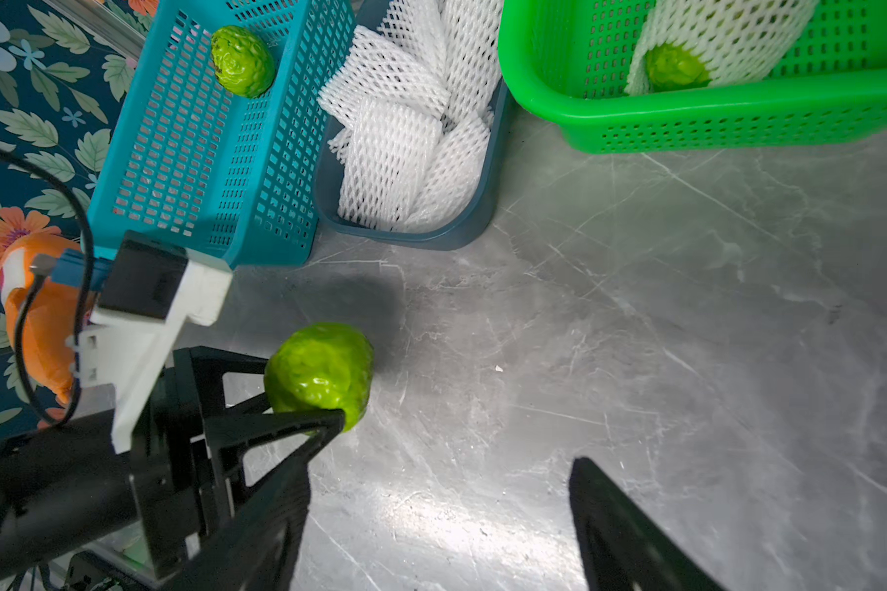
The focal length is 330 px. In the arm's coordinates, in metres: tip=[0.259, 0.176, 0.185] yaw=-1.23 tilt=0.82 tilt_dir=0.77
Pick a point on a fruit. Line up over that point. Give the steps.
Fruit: at (319, 373)
Where the gripper would land: (527, 419)
Gap right in the picture ≈ -0.114 m
Gap up in the picture ≈ 0.030 m
Picture right, in the arm's axes = (cos(yaw), sin(yaw)) = (cos(-1.23), sin(-1.23)) = (0.334, -0.942)
Picture up, in the arm's axes = (-sin(yaw), cos(yaw)) = (0.942, 0.334)
Move = gap right × picture right + gap up × picture up = -0.114 × (0.334, -0.942) + 0.030 × (0.942, 0.334) = (-0.010, 0.117) m
Goal = tip + move = (0.259, 0.176) + (-0.010, 0.117) = (0.249, 0.293) m
Distance to move = √((-0.010)² + 0.117²) = 0.117 m
Lined up already (within 0.02 m)? 0.117 ≥ 0.02, so no
